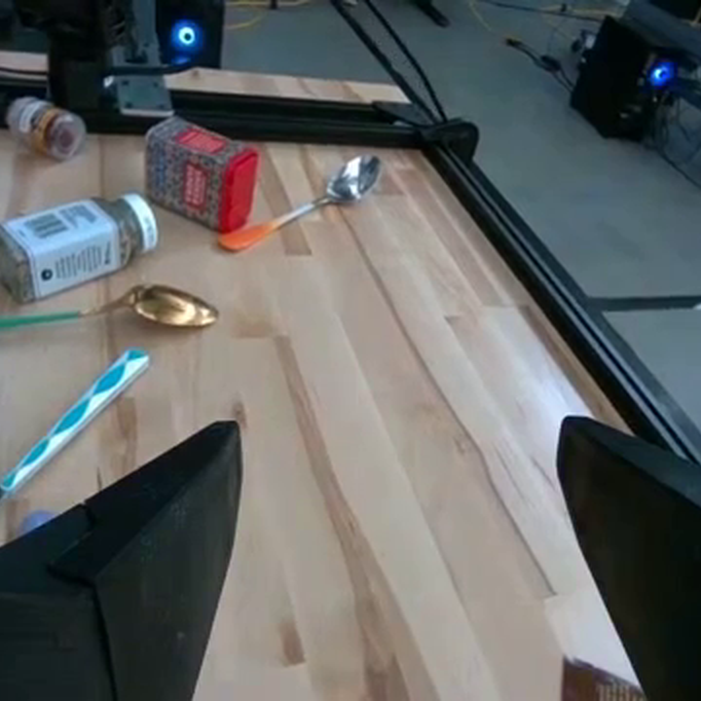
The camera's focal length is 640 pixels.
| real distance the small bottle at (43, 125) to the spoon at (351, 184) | 10.8 inches |
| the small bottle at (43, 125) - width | 1.7 inches |
